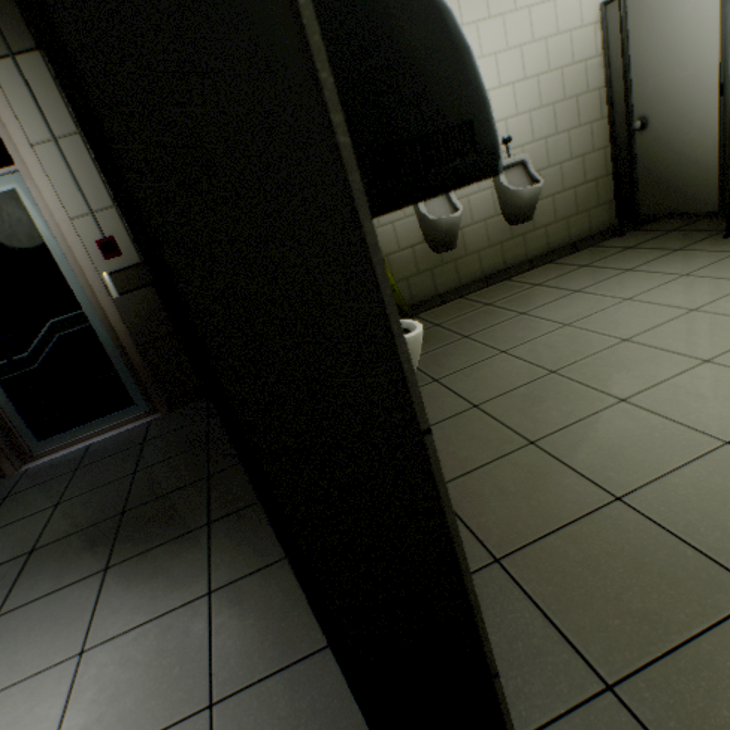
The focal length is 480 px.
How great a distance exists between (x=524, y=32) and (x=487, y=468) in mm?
3950

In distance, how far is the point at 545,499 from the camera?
5.80 ft

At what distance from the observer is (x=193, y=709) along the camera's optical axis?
54.2 inches

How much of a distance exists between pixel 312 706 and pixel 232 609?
0.56 m

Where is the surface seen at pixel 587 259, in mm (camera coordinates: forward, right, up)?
(4540, 2084, 964)

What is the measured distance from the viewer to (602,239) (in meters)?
4.92

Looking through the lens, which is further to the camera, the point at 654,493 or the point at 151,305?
the point at 151,305

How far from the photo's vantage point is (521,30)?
4189mm

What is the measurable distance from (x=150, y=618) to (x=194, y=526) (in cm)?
55

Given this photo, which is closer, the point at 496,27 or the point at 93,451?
the point at 93,451

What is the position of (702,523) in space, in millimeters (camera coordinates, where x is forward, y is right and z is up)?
(1466, 1064, -505)

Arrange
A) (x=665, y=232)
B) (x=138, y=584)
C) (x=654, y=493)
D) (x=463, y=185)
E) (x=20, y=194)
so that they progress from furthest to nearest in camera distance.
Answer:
(x=665, y=232) > (x=20, y=194) > (x=138, y=584) > (x=654, y=493) > (x=463, y=185)

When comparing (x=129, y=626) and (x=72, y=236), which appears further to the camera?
(x=72, y=236)

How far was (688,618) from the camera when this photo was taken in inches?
47.4

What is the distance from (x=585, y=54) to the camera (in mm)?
4409

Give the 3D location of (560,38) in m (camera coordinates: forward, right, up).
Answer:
(4.31, 1.68, 2.78)

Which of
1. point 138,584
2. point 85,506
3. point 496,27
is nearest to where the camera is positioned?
point 138,584

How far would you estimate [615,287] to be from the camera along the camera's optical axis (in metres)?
3.63

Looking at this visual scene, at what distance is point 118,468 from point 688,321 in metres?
3.73

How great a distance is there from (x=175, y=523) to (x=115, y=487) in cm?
87

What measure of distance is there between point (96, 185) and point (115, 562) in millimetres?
2681

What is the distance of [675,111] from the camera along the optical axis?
13.0ft

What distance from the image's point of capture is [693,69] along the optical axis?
374 centimetres
